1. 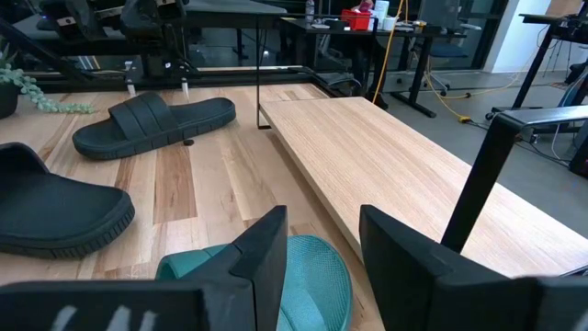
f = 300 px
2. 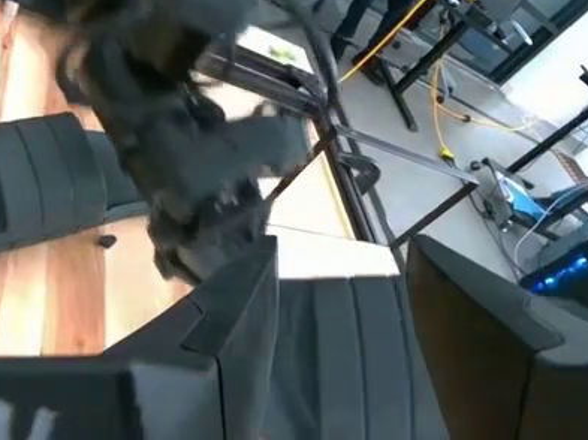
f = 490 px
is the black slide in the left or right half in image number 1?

Left

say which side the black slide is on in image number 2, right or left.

Left

